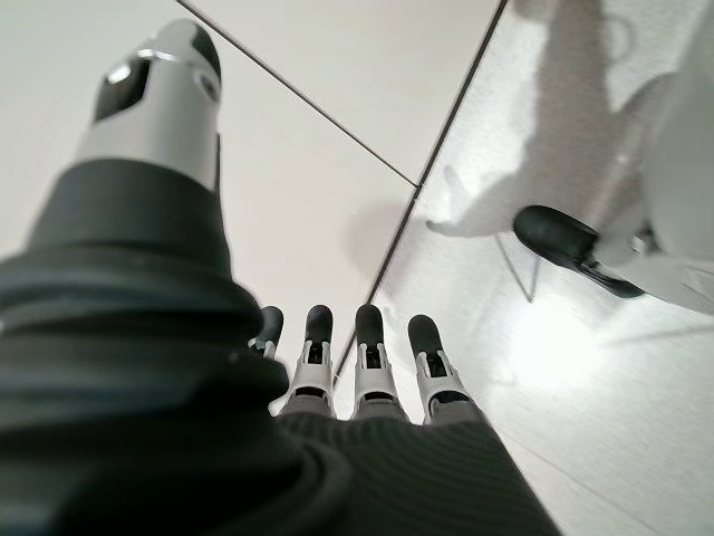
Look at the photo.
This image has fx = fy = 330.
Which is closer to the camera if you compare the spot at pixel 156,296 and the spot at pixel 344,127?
The spot at pixel 156,296.

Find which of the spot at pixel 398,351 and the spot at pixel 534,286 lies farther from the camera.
The spot at pixel 398,351.

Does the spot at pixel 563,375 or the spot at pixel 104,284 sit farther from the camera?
The spot at pixel 563,375.

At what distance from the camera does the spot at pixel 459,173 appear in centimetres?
About 59.1 cm.

